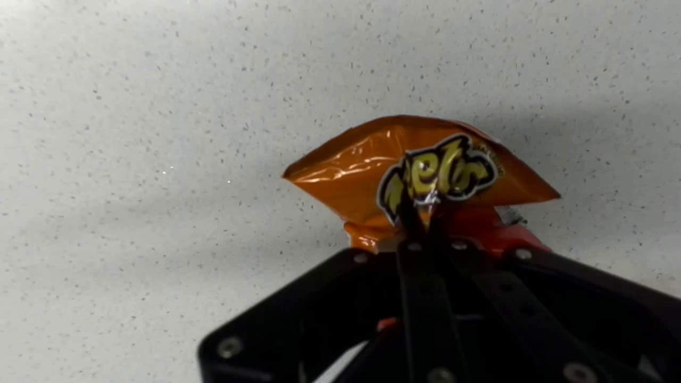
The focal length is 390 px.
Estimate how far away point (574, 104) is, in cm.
28.0
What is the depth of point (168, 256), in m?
0.305
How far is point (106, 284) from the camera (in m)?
0.311
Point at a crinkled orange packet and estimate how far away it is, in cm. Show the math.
Position in the image: (422, 155)
Edge pixels: (405, 115), (428, 219)
Size in pixels = sqrt((428 - 405)^2 + (219 - 115)^2) = 107 px
Actual size: about 4.1 cm
Distance from the camera = focal length * actual size / size in pixels = 390 * 4.1 / 107 = 14.9 cm
